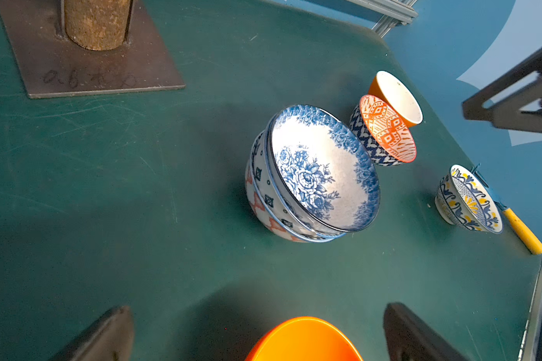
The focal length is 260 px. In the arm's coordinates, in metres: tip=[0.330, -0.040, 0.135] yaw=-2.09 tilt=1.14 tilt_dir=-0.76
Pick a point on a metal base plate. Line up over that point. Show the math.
Metal base plate: pixel (94, 77)
Spot straight below the gripper: (178, 329)
Error right in the image ≈ -0.112 m
Error up in the image ≈ 0.181 m
Image right, in the arm's axes = (cos(yaw), sin(yaw)) = (cos(-2.09), sin(-2.09)) = (-0.496, -0.868)
Image up, in the arm's axes = (-sin(yaw), cos(yaw)) = (0.868, -0.496)
Move = error right · image right + error up · image up = -0.112 · (-0.496, -0.868) + 0.181 · (0.868, -0.496) = (0.213, 0.007) m
Goal = tip + move = (0.330, -0.040) + (0.213, 0.007) = (0.543, -0.033) m
Distance to move = √(0.213² + 0.007²) = 0.213 m
Lined up before moving (within 0.02 m)? 0.213 ≥ 0.02, so no
